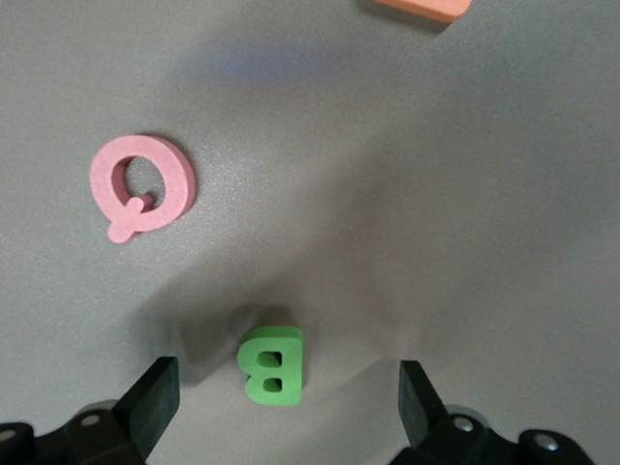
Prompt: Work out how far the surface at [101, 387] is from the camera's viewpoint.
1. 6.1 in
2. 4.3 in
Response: 1

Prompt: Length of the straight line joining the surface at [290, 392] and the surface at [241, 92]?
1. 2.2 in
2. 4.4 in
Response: 2

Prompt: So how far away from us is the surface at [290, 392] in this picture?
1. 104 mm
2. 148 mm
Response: 2

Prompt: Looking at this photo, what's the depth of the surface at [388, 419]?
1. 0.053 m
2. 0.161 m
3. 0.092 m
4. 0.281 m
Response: 2

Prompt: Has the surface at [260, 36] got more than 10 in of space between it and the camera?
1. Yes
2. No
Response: 2

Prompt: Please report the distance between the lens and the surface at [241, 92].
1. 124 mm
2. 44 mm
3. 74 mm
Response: 1

